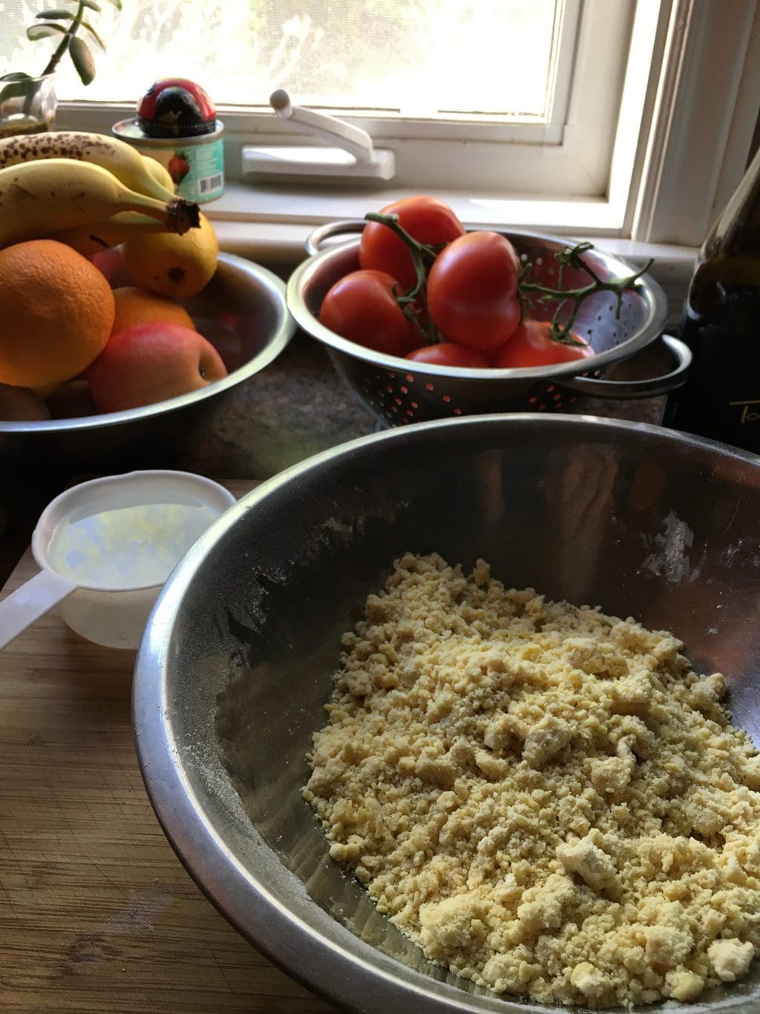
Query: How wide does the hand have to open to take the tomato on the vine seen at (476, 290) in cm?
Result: 6.8 centimetres
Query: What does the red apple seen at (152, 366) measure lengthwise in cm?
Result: 7.9 centimetres
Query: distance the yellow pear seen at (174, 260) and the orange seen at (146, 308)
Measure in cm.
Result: 3.7 centimetres
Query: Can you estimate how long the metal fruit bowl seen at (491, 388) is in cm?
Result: 22.7 centimetres
